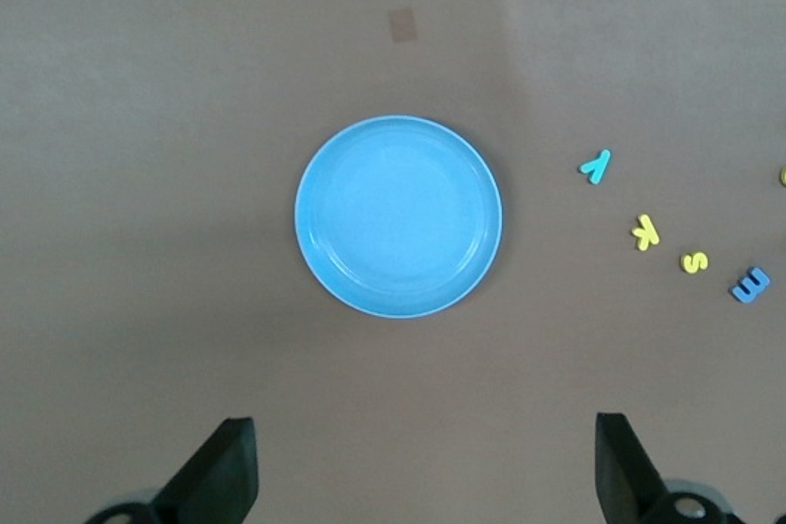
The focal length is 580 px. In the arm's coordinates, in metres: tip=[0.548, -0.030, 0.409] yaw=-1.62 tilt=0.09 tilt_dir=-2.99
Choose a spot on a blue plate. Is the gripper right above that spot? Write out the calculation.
Blue plate: pixel (398, 210)
Spot straight below the gripper: (446, 199)
Offset right in the picture: about -0.048 m
Offset up in the picture: about -0.010 m
Picture right, in the arm's axes = (cos(yaw), sin(yaw)) = (cos(-1.62), sin(-1.62)) = (-0.049, -0.999)
Picture up, in the arm's axes = (-sin(yaw), cos(yaw)) = (0.999, -0.049)
Move = offset right * picture right + offset up * picture up = -0.048 * (-0.049, -0.999) + (-0.010) * (0.999, -0.049) = (-0.008, 0.048) m
New position = tip + move = (0.548, -0.030) + (-0.008, 0.048) = (0.540, 0.018) m
Distance to move = sqrt((-0.008)^2 + 0.048^2) = 0.049 m
Lined up (within 0.02 m)? 0.049 >= 0.02, so no
